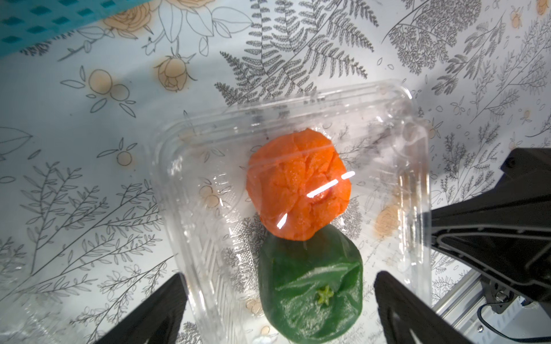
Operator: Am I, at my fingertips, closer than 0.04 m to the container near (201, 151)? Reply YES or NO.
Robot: NO.
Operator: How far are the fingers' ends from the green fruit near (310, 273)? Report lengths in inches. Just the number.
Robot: 1
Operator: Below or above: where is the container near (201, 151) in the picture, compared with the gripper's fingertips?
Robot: Above.
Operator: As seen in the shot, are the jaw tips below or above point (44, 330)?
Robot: Above.
